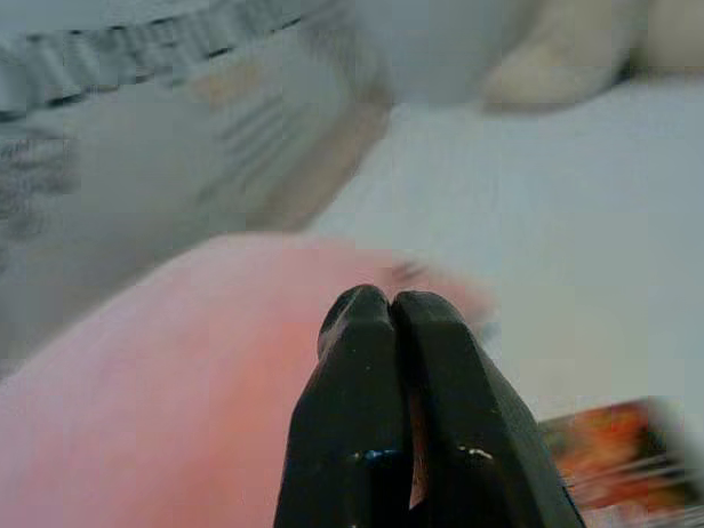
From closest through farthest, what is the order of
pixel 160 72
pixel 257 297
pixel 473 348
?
pixel 473 348, pixel 257 297, pixel 160 72

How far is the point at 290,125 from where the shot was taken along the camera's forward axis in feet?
2.435

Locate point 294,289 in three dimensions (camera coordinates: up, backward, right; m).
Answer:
(-0.016, -0.291, -0.036)

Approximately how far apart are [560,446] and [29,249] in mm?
391

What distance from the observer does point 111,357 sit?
25.5 cm

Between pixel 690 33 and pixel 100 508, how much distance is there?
3.480 ft

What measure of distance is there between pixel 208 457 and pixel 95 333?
0.132 meters

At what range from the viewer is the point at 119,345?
10.33 inches

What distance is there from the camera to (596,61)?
85.5 cm

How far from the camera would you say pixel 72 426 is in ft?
0.715

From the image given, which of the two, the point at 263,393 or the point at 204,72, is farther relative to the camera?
the point at 204,72

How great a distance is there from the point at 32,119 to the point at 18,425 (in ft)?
0.859

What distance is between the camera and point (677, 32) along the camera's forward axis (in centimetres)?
81.9

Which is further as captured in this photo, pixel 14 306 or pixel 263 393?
pixel 14 306

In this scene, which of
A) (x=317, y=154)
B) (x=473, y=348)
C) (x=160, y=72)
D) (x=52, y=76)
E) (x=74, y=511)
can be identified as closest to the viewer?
(x=473, y=348)

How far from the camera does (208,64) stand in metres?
0.584

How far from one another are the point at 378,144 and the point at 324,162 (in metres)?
0.191

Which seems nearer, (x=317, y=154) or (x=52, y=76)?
(x=52, y=76)

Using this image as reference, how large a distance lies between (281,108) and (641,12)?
680mm

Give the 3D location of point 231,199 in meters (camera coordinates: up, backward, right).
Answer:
(0.079, -0.570, -0.148)

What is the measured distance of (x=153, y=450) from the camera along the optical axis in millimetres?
201

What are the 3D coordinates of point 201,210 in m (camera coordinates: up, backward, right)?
(0.059, -0.520, -0.169)

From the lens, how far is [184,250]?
48.6cm
